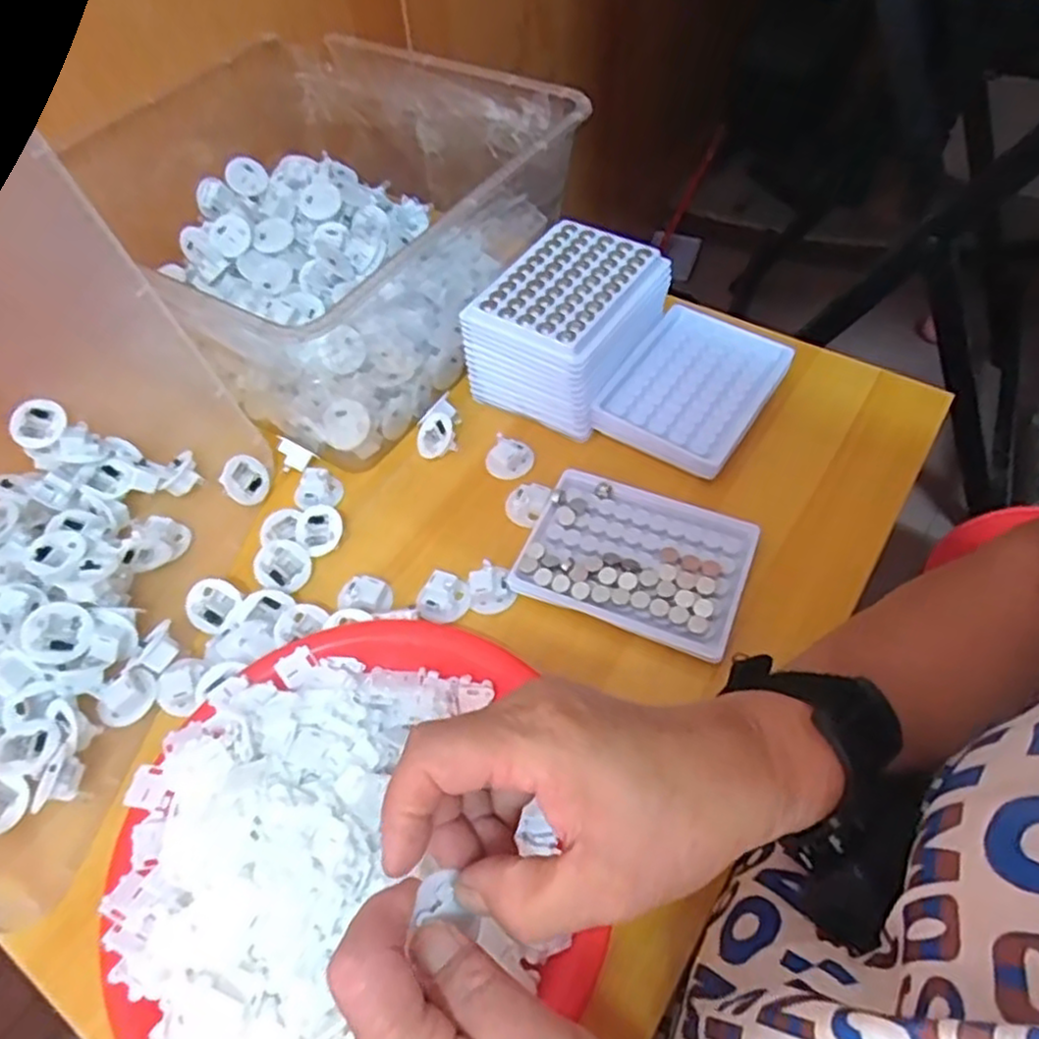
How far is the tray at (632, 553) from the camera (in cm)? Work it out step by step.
Edge pixels: (532, 527), (741, 597)
True size ≈ 13.3 cm
Size in pixels = √((741 - 532)² + (597 - 527)²) = 220 px
Focal length ≈ 720 px
Distance = focal length · true size / size in pixels = 720 · 13.3 / 220 = 43.5 cm
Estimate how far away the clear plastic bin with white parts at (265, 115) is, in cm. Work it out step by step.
Edge pixels: (215, 374), (589, 98)
True size ≈ 34.6 cm
Size in pixels = √((589 - 215)² + (374 - 98)²) = 465 px
Distance = focal length · true size / size in pixels = 720 · 34.6 / 465 = 53.6 cm
